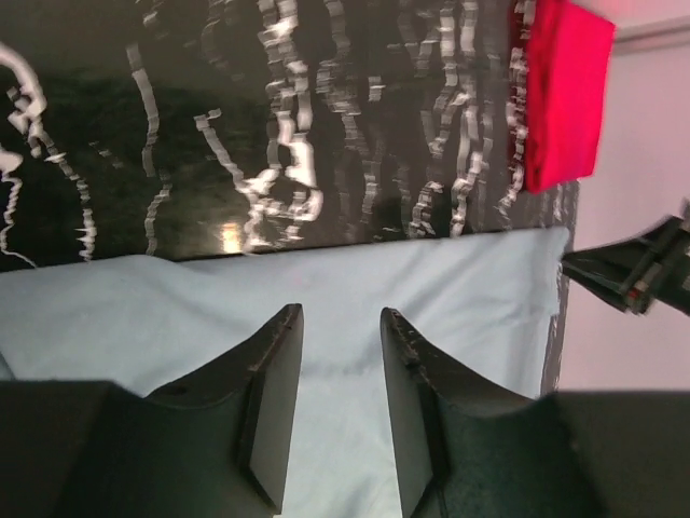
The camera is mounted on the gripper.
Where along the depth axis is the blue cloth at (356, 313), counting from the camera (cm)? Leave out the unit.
30.9
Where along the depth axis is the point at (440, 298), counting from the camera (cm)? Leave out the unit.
39.5
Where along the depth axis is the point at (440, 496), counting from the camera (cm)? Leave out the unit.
6.9
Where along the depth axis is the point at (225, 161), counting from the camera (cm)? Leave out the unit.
21.8
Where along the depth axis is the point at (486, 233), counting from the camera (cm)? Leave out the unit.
45.0
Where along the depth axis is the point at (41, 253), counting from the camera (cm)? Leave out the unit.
16.6
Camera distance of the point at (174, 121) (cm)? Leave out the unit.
19.6
